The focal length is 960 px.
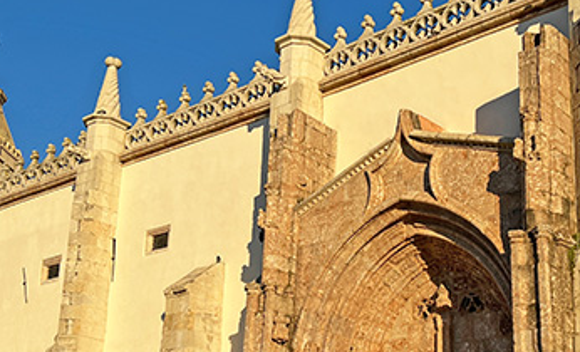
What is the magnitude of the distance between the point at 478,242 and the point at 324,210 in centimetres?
306

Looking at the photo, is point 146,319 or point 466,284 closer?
point 466,284

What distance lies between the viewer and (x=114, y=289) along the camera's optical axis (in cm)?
2099

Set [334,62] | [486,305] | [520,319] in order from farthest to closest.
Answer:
[334,62] > [486,305] > [520,319]

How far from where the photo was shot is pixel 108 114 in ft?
72.1

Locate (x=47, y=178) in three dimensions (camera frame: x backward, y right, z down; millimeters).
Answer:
(-24078, -5883, 83)

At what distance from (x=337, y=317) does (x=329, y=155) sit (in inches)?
134

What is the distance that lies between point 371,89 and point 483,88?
2537mm

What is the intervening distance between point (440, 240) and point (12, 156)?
1809 centimetres

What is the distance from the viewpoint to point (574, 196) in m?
12.9

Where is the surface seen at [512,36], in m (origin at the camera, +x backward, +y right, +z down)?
(-15.22, 3.56, -2.24)

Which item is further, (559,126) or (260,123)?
(260,123)

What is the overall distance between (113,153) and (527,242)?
12.0m

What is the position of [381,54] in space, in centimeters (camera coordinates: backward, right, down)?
(-1719, 164, -217)

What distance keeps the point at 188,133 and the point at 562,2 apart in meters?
8.86

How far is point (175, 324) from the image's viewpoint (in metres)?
17.9

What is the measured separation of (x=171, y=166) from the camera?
2082 cm

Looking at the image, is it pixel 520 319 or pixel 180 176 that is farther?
pixel 180 176

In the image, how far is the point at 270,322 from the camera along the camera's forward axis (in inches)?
602

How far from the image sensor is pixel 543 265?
470 inches

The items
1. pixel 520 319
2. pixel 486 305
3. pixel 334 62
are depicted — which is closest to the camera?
pixel 520 319

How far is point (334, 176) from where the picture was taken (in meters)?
16.7

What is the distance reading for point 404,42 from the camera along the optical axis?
16898 millimetres
